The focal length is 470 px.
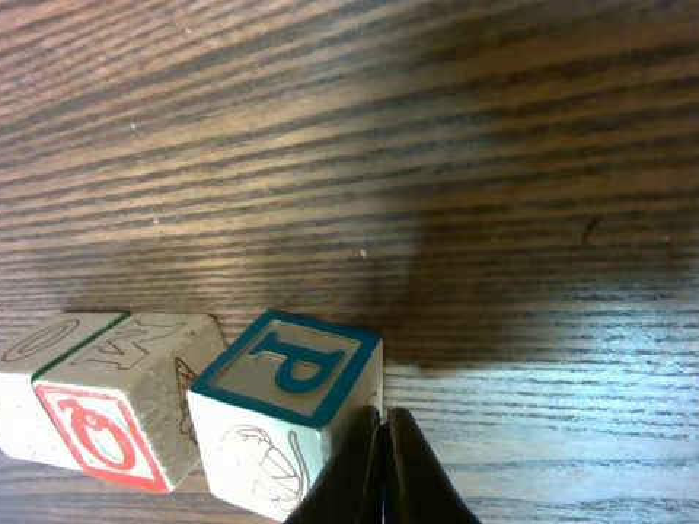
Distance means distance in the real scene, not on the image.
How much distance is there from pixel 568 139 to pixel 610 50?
0.045ft

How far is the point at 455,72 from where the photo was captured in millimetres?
75

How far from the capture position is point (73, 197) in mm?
125

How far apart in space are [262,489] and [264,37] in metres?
0.086

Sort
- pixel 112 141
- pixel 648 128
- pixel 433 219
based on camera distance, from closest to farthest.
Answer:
pixel 648 128 < pixel 433 219 < pixel 112 141

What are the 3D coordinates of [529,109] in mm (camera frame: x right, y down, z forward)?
(29, -24, 73)

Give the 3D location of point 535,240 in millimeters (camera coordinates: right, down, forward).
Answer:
(33, -4, 82)

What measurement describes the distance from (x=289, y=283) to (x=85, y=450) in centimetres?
6.3

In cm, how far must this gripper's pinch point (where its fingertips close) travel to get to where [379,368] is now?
1.4

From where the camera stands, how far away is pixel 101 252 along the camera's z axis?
13.0 cm

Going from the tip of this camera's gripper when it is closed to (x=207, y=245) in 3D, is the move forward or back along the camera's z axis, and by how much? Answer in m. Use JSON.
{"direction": "forward", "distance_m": 0.019}

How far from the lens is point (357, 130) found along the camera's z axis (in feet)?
0.284

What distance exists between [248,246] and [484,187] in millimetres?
55

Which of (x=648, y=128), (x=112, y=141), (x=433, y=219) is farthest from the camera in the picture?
(x=112, y=141)

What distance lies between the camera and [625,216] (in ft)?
0.244

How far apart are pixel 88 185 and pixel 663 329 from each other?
13.0 centimetres

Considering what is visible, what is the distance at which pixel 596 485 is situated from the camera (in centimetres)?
10.0

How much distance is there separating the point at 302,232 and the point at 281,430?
40 mm

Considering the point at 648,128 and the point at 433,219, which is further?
the point at 433,219

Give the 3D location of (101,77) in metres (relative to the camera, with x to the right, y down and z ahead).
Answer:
(-0.053, -0.040, 0.105)

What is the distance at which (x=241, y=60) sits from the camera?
9.0 centimetres

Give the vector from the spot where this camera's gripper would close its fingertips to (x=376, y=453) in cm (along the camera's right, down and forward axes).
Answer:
(-0.2, -0.3, -1.8)

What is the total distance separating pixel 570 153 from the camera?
0.242ft

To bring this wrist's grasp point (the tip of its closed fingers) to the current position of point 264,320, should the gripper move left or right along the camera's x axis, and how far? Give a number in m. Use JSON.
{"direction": "left", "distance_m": 0.026}

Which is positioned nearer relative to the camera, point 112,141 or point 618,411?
point 618,411

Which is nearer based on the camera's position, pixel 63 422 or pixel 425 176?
pixel 425 176

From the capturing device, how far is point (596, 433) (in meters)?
0.094
